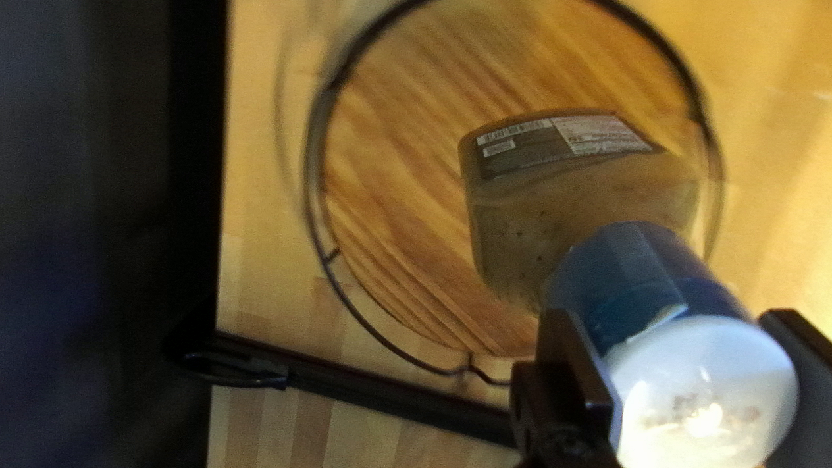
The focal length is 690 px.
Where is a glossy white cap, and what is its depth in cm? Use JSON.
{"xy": [702, 400], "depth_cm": 13.6}
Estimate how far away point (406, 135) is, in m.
0.42
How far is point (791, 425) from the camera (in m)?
0.14
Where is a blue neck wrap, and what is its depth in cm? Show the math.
Pixel: (632, 284)
Opposite edges: (544, 306), (701, 263)
Apparent size = sqrt((701 - 544)^2 + (306 - 263)^2) = 163 px
True size ≈ 3.6 cm
Distance from the camera = focal length * true size / apparent size = 690 * 3.6 / 163 = 15.2 cm
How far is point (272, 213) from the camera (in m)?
0.49
